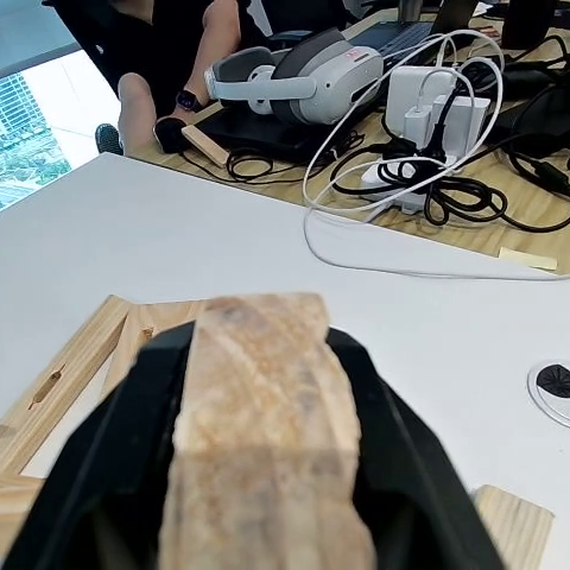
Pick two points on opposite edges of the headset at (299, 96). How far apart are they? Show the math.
Actual size ≈ 10.4 cm
Edge pixels: (289, 50), (306, 124)
Size in pixels = √((306 - 289)² + (124 - 50)²) = 76 px
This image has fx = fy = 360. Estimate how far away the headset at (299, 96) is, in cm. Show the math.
Distance from the camera = focal length · actual size / size in pixels = 360 · 10.4 / 76 = 49.3 cm
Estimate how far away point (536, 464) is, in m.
0.210
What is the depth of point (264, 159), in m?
0.520
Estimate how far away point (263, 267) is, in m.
0.350
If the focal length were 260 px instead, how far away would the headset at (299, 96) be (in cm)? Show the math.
Distance from the camera = focal length · actual size / size in pixels = 260 · 10.4 / 76 = 35.6 cm
